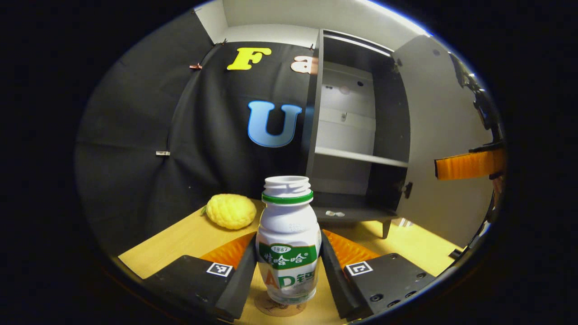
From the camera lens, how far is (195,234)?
13.59 inches

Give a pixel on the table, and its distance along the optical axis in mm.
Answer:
(180, 239), 289 mm

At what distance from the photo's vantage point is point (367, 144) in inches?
25.43

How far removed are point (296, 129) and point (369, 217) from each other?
64.3 centimetres

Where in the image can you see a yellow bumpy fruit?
(230, 211)

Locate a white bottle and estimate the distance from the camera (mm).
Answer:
[288,234], 95 mm

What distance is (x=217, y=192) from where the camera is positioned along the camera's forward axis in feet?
2.736

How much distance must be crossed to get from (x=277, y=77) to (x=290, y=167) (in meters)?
0.676

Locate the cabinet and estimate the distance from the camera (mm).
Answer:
[356, 158], 372 mm

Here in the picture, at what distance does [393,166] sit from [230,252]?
0.584 m

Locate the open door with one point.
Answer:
(447, 135)

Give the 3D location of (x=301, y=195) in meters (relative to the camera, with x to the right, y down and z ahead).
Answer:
(0.010, 0.026, 0.103)

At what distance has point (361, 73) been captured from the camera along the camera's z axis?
608mm

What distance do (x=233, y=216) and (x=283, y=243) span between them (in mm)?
391

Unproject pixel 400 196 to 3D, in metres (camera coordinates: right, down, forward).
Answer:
(0.395, 0.129, 0.381)

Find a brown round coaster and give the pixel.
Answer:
(271, 310)

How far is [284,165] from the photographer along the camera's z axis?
0.839m

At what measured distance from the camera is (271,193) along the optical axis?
10.4 centimetres

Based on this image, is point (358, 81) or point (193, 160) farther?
point (193, 160)

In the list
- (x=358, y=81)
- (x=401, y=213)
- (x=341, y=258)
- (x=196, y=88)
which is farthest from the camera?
(x=196, y=88)

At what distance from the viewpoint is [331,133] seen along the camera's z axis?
644mm

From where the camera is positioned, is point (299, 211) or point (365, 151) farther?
point (365, 151)

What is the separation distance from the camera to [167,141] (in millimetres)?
717
